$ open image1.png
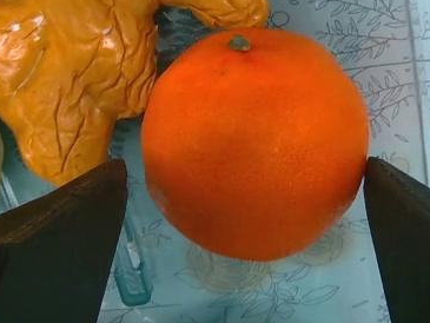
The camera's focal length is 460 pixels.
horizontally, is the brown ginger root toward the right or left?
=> left
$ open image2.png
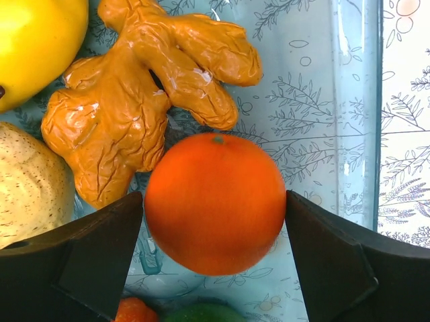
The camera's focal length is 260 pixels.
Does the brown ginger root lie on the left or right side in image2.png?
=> left
